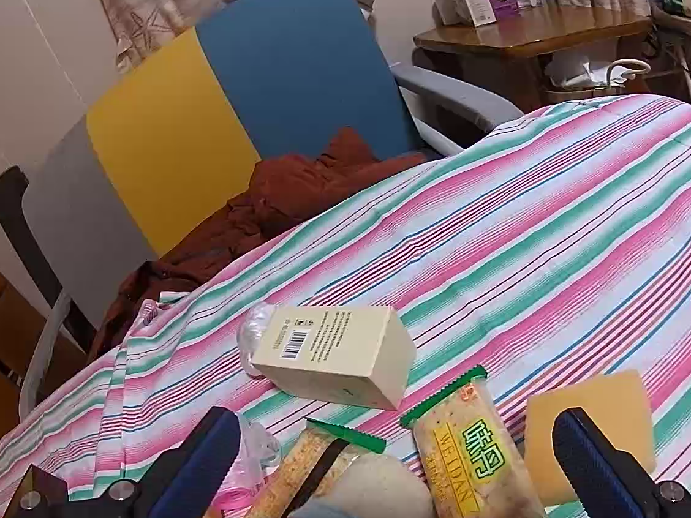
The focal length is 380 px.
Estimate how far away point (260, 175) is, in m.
0.670
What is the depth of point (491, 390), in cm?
22.7
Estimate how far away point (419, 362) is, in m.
0.259
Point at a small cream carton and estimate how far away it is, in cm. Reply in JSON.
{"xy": [337, 354], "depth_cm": 22.4}
